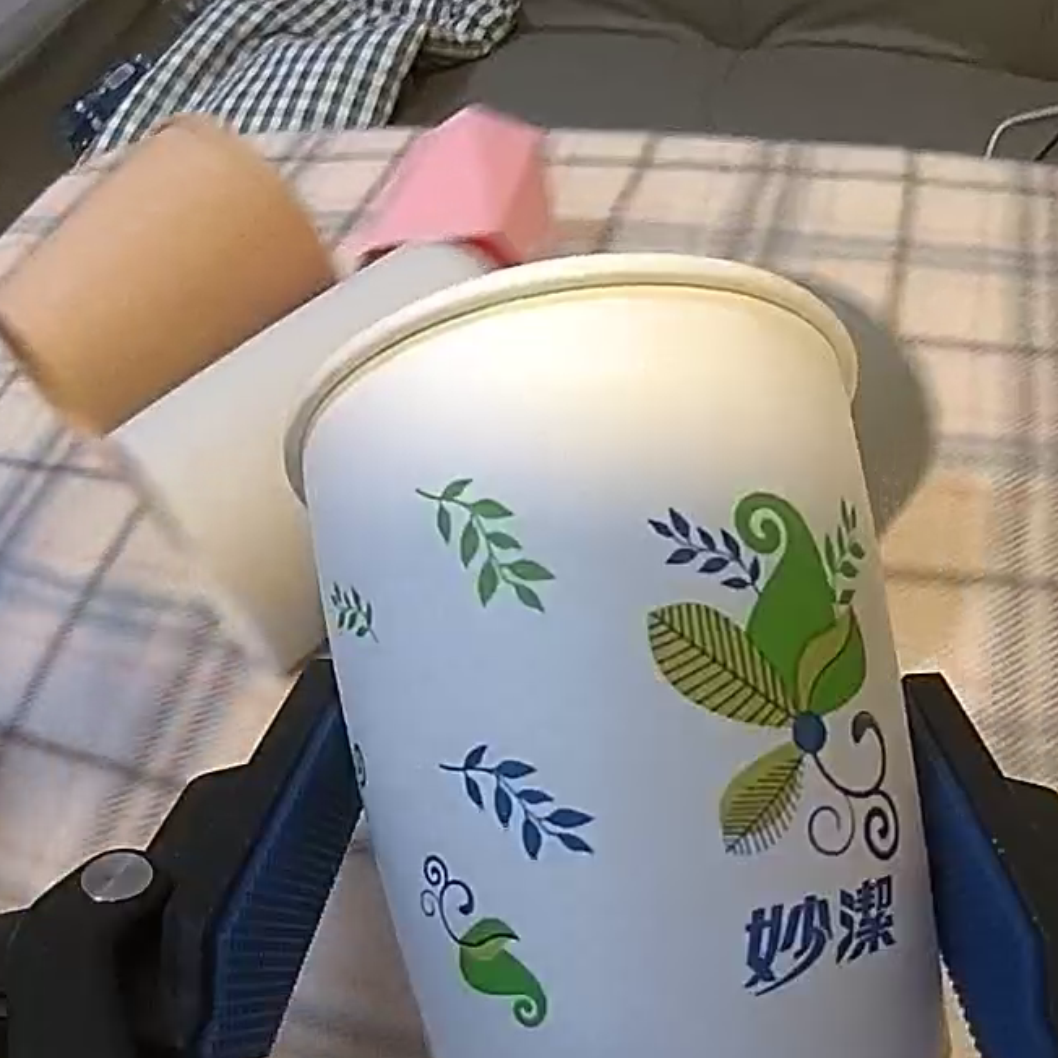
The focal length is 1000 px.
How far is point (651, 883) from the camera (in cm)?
7.8
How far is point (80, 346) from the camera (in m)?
0.24
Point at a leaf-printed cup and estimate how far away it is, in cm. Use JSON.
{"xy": [596, 552], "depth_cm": 8.6}
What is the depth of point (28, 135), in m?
0.80
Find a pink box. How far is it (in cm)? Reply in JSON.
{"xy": [469, 179], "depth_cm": 28.5}
